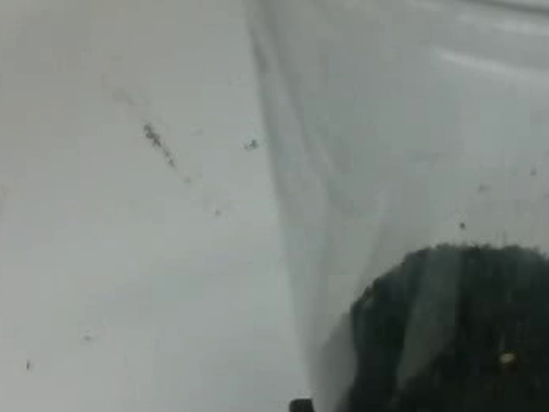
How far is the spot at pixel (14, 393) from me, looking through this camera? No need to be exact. 43 cm
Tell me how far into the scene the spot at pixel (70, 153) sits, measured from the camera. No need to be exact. 52 cm
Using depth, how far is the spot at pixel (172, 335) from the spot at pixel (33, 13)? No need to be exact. 28 cm
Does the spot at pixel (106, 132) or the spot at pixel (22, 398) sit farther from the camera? the spot at pixel (106, 132)
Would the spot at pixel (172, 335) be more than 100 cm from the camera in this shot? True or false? false
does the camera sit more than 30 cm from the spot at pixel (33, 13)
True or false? true
